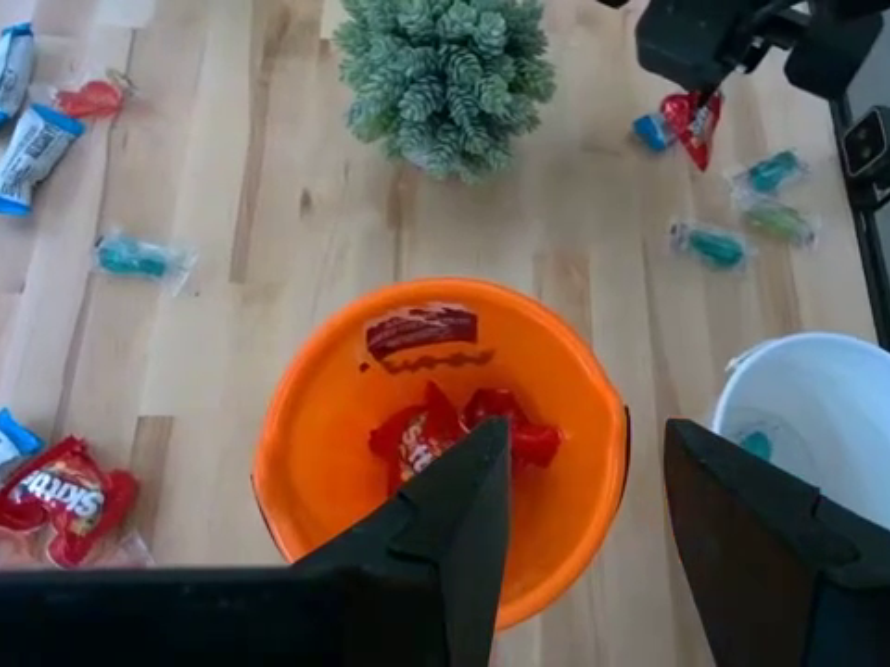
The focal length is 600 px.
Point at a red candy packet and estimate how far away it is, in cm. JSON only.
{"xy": [58, 491], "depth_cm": 34.4}
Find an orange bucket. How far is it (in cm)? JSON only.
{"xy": [453, 332], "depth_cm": 33.6}
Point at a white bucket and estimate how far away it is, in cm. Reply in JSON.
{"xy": [829, 408], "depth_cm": 39.4}
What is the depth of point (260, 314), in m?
0.42
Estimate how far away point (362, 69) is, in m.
0.37
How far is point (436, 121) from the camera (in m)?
0.37
